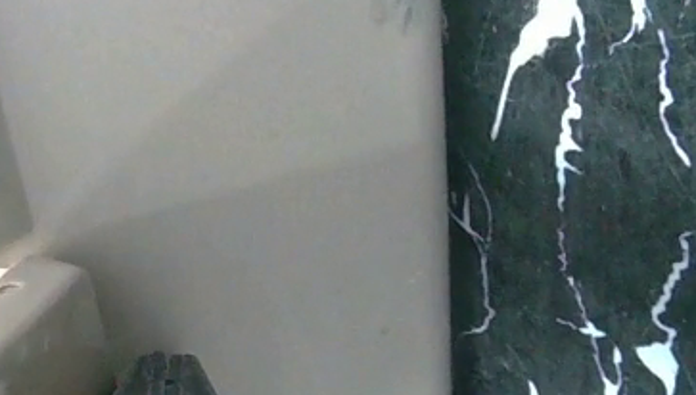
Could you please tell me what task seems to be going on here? No clear task can be made out, as nothing is visibly being held or moved.
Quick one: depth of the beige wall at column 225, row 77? 139 mm
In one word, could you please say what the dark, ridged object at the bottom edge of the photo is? Gripper
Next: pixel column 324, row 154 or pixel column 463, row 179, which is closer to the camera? Pixel column 324, row 154
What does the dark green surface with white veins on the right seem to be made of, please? It seems to be made of marble, or a material patterned to look like it.
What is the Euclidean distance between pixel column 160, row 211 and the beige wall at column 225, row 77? 25 mm
